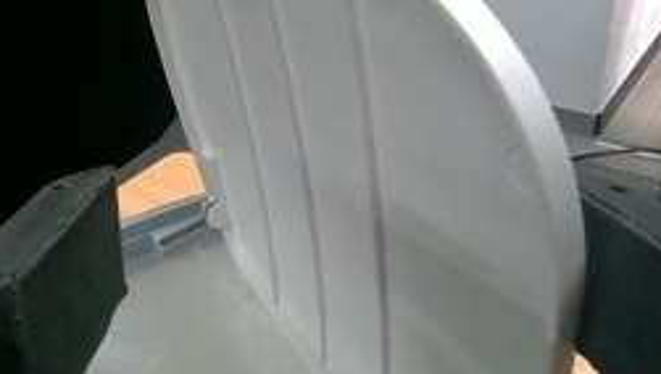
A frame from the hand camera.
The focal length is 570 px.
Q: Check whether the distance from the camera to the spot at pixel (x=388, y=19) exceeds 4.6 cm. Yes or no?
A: yes
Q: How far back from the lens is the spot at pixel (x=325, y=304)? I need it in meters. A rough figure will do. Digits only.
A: 0.19
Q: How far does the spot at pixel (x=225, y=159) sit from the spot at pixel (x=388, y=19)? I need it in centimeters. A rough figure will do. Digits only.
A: 13
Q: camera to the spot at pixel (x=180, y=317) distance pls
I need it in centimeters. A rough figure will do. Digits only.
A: 25
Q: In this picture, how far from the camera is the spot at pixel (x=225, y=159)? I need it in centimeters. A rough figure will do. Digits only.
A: 21
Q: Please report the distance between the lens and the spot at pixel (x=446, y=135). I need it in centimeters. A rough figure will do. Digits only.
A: 9
